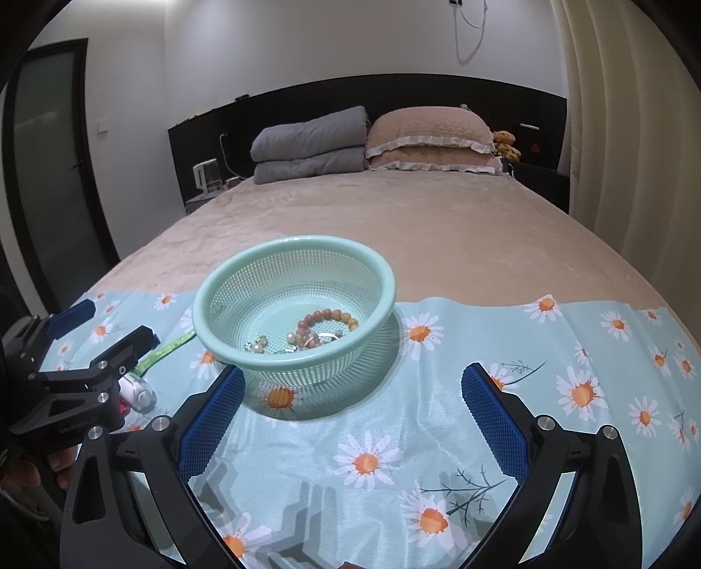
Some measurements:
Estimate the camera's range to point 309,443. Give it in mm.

Around 202mm

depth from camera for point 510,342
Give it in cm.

Around 25.3cm

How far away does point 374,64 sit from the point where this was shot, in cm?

Around 123.8cm

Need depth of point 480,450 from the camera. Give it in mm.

Around 173mm

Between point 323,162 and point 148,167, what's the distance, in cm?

Around 151.5cm

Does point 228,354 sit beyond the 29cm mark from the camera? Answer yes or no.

No

